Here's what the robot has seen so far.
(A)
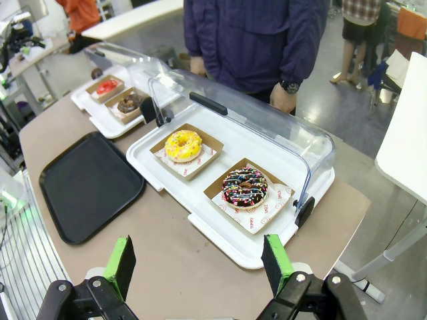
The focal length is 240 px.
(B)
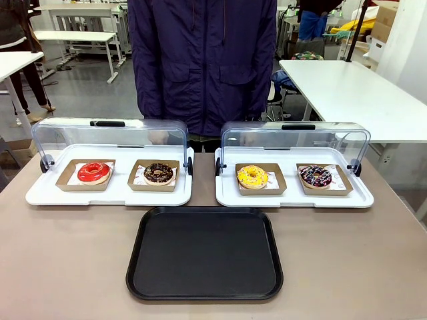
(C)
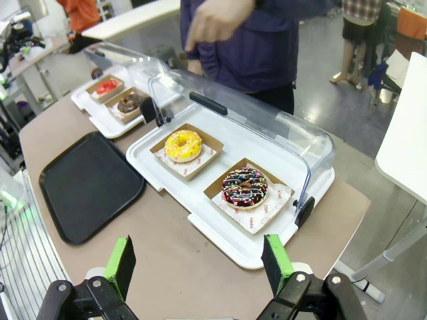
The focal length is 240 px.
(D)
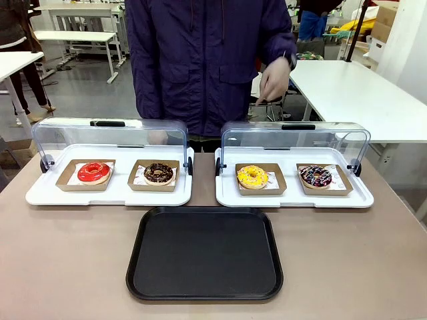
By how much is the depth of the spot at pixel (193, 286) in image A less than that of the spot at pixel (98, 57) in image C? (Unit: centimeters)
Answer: 33.2 cm
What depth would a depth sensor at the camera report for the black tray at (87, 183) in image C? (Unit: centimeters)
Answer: 59.3 cm
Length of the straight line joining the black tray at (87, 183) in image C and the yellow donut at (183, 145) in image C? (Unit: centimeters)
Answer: 28.6 cm
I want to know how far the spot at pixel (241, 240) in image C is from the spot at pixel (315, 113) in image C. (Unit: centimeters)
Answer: 188.9 cm
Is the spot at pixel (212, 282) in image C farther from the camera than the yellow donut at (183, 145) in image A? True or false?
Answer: false
